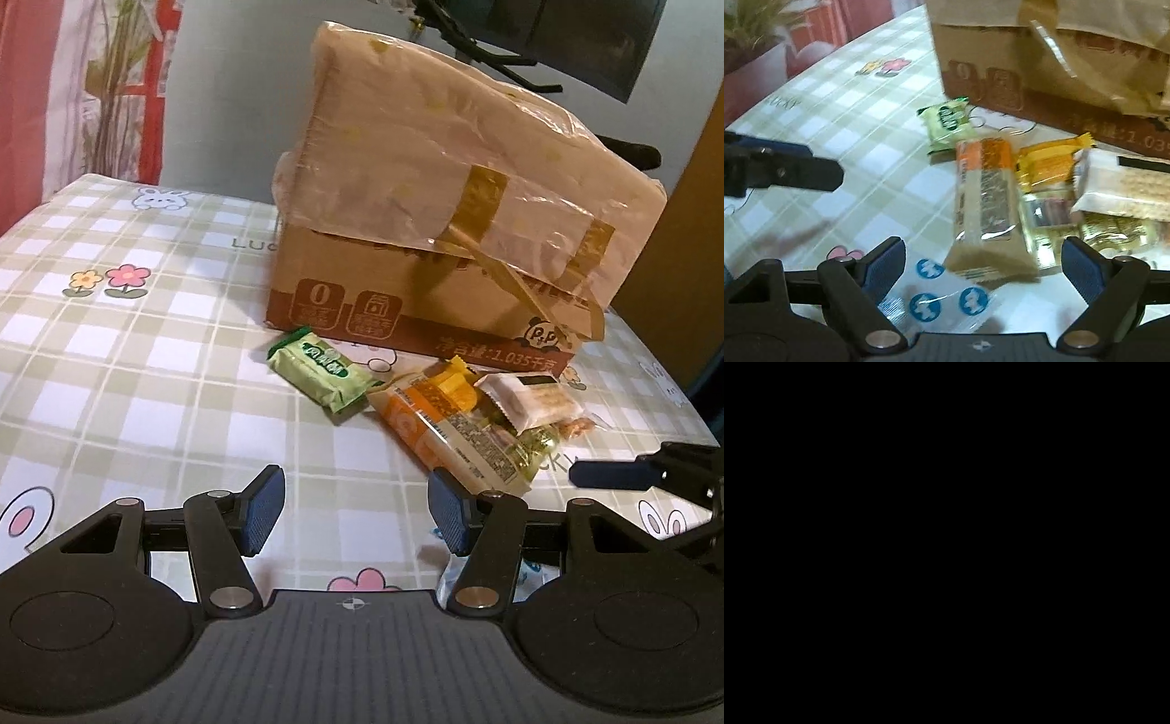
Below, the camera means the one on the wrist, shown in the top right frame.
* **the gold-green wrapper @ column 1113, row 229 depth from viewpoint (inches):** 7.7
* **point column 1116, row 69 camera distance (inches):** 8.1
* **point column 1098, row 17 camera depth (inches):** 7.3
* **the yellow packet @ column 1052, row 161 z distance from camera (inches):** 9.5
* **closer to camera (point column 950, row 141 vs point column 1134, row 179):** point column 1134, row 179
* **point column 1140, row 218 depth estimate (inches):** 7.4
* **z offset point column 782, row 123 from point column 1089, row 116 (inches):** 5.9
